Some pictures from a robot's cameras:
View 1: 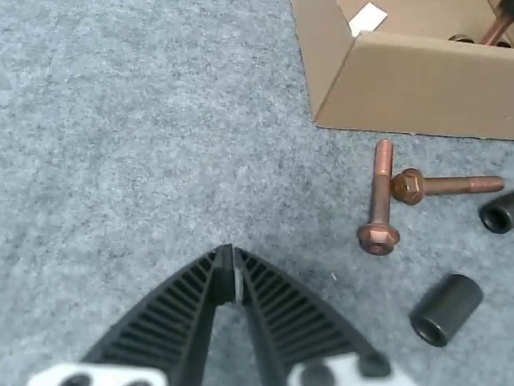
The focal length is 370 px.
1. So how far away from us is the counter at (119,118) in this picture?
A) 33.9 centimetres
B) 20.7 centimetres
B) 20.7 centimetres
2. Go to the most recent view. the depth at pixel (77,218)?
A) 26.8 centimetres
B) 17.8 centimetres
B) 17.8 centimetres
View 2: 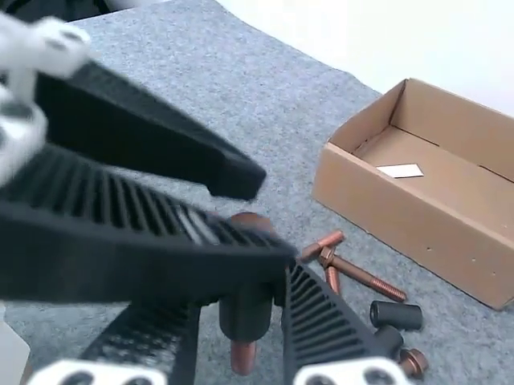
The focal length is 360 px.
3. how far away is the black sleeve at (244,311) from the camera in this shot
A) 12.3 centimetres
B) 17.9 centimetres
A) 12.3 centimetres
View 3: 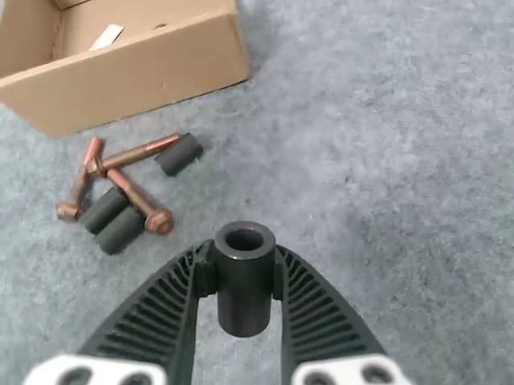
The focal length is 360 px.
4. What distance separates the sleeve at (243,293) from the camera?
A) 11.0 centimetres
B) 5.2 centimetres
A) 11.0 centimetres
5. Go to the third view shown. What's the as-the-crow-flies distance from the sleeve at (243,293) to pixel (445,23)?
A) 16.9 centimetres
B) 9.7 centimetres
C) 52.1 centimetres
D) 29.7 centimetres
D) 29.7 centimetres
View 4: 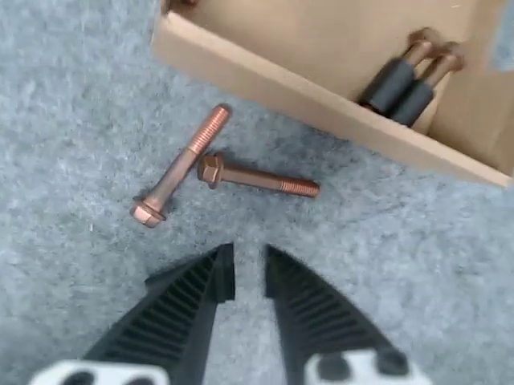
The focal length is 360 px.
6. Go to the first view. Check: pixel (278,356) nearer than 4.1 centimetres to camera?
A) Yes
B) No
B) No
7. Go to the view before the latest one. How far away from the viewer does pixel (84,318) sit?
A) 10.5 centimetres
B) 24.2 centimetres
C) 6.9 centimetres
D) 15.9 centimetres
B) 24.2 centimetres
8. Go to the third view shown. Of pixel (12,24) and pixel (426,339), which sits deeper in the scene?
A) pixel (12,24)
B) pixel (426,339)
A) pixel (12,24)
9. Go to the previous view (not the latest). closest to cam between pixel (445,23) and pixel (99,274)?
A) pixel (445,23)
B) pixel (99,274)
B) pixel (99,274)
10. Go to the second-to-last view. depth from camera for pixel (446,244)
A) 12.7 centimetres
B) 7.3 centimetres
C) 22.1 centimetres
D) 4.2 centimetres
C) 22.1 centimetres
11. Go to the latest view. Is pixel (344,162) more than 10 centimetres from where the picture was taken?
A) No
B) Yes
B) Yes
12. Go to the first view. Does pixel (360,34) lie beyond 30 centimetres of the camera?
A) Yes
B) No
B) No
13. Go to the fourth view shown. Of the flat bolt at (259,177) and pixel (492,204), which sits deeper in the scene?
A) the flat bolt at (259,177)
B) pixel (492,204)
B) pixel (492,204)
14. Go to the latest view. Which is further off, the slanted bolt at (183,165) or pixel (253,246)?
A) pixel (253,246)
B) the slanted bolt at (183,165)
A) pixel (253,246)
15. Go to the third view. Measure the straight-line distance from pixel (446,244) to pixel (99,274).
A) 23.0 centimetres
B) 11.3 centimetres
A) 23.0 centimetres
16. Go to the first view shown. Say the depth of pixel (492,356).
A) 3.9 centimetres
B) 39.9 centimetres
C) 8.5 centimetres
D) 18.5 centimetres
D) 18.5 centimetres
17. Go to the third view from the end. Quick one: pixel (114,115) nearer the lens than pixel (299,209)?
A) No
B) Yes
B) Yes
